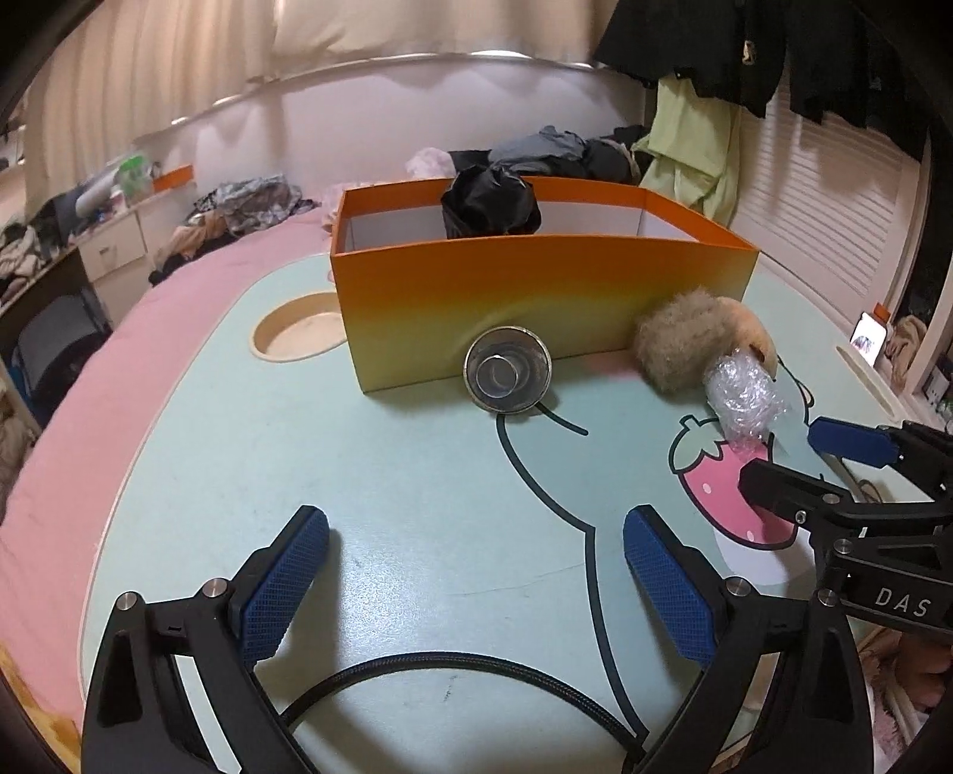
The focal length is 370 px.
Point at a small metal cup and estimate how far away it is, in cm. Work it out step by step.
Pixel: (508, 377)
Opposite edges: (463, 365), (551, 375)
Size in pixels = √((551 − 463)² + (375 − 365)²) = 89 px
True size ≈ 3.7 cm
Depth = focal length × true size / size in pixels = 370 × 3.7 / 89 = 15.4 cm
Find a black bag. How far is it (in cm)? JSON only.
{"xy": [490, 206], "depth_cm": 15.6}
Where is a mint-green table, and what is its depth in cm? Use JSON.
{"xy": [417, 495], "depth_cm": 12.2}
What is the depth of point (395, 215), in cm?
21.5
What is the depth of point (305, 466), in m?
0.129
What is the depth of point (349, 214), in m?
0.204
